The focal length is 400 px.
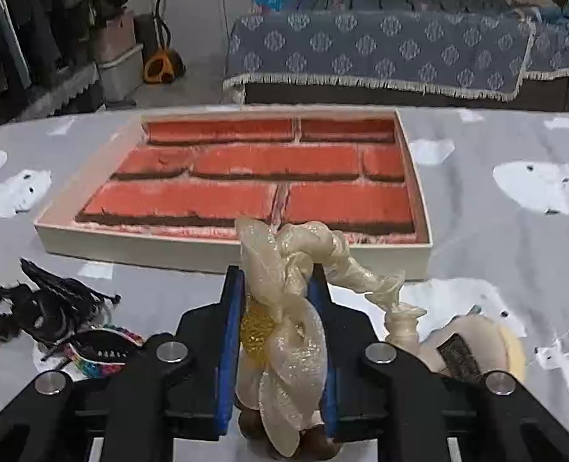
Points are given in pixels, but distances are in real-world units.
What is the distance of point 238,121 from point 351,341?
424 mm

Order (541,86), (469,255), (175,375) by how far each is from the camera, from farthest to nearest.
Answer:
(541,86), (469,255), (175,375)

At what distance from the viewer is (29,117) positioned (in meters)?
1.718

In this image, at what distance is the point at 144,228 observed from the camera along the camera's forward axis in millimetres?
345

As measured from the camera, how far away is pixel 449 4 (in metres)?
2.179

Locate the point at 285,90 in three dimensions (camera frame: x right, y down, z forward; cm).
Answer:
(0.6, -55.8, 151.6)

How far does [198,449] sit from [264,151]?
0.329 metres

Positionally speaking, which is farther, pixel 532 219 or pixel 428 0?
pixel 428 0

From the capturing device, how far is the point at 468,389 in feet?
0.231

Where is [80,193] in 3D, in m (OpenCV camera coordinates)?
(-0.210, -0.034, 0.370)

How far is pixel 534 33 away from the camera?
1.263m

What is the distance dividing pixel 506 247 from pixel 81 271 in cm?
35.2

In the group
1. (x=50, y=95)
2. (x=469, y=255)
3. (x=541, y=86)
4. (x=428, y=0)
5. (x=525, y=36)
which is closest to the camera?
(x=469, y=255)

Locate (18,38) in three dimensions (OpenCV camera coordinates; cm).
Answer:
(-130.4, -90.2, 144.7)

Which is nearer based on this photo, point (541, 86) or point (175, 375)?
point (175, 375)

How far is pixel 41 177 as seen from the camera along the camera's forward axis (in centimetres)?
43.0

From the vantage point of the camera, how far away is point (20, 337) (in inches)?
9.75

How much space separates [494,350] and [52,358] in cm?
27.4

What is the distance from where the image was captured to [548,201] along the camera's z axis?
1.058ft

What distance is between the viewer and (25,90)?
4.892ft

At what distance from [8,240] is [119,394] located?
1.232 feet

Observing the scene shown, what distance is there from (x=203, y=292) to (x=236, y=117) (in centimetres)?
25.8

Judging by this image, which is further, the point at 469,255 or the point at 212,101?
the point at 212,101
